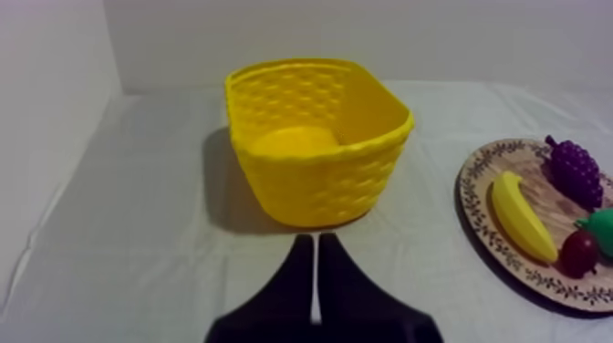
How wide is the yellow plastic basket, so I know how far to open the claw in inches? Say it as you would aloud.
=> seven inches
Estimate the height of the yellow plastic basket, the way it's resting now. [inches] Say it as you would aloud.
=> four inches
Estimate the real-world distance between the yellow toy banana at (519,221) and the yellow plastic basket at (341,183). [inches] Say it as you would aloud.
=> eight inches
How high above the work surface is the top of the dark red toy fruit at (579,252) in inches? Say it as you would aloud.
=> two inches
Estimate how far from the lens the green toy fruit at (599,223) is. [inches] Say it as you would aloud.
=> thirteen inches
